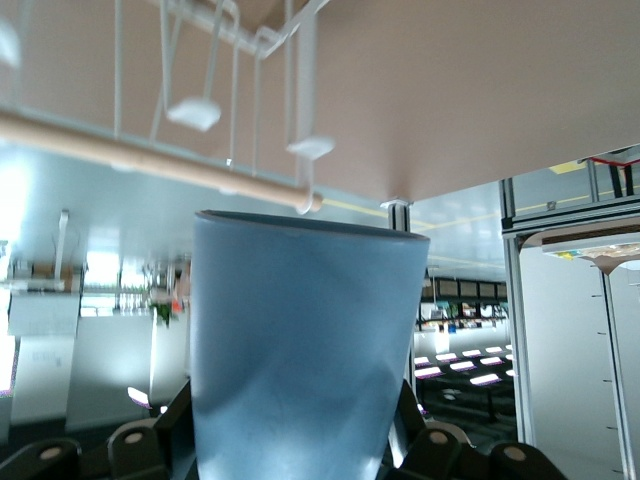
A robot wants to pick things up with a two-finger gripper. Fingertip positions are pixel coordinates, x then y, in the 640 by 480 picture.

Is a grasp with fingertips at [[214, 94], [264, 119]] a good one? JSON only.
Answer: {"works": false, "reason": "misses"}

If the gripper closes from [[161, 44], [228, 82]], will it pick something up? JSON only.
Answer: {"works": true}

